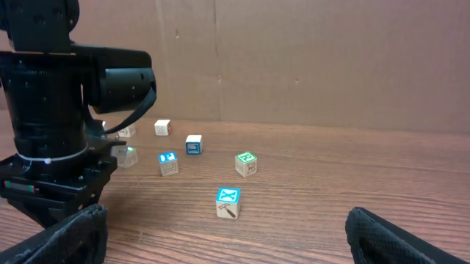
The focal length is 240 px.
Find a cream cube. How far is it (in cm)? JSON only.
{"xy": [228, 200], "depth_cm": 32.4}
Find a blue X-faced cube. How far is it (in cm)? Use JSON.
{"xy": [194, 138], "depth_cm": 49.3}
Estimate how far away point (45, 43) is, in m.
0.18
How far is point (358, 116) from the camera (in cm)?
57.7
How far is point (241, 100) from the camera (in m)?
0.62
